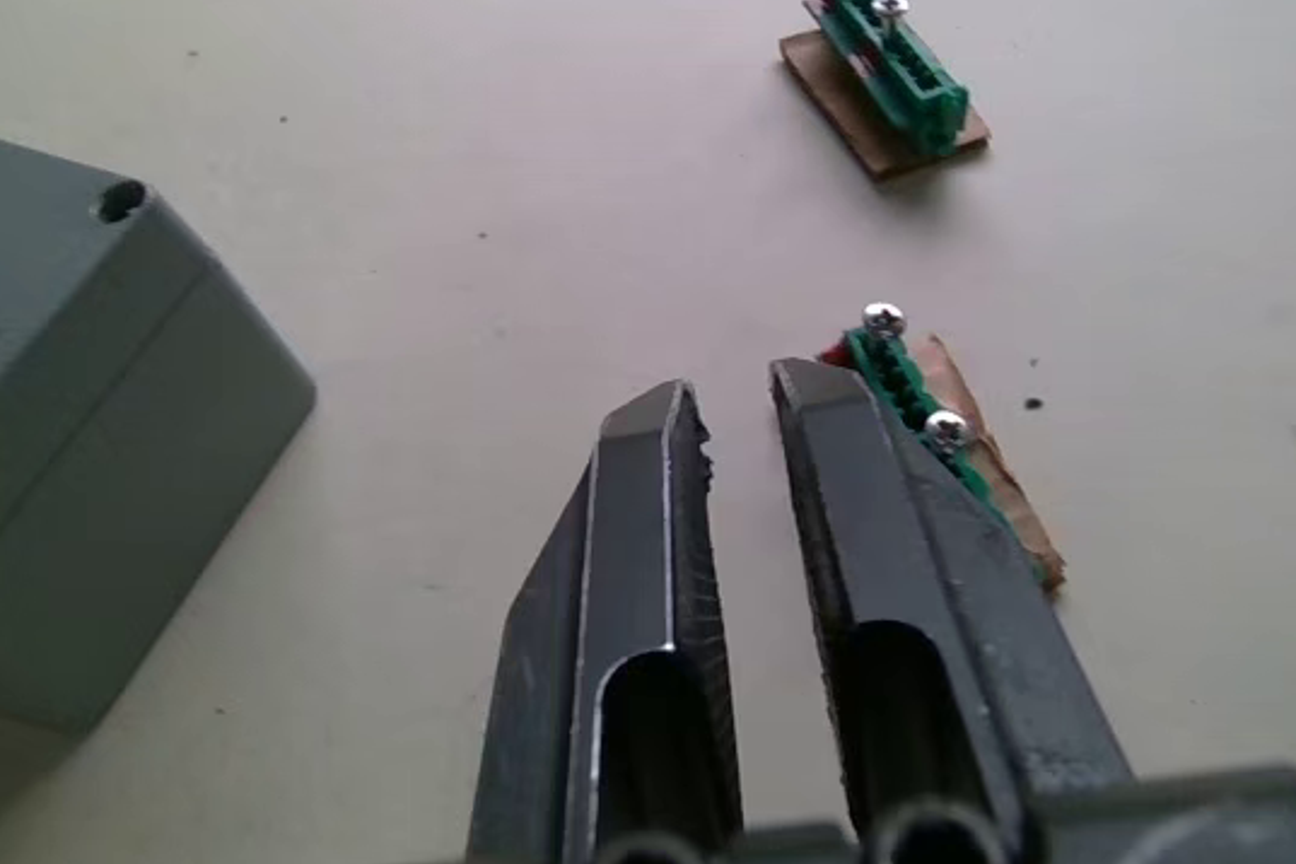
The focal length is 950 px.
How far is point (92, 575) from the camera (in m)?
0.130
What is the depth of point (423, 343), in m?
0.163
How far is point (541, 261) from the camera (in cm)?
17.1
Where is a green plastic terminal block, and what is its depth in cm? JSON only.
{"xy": [920, 100], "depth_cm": 16.7}
